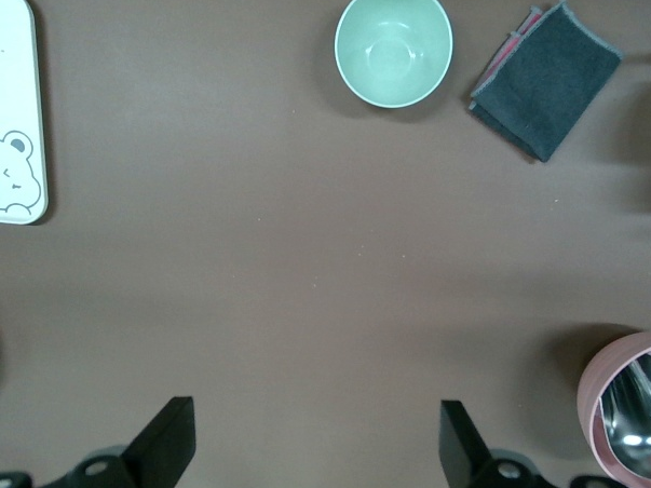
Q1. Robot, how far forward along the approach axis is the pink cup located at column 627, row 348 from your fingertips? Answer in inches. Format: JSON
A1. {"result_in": 11.3}

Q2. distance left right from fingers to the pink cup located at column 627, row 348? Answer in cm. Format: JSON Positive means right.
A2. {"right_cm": 32.5}

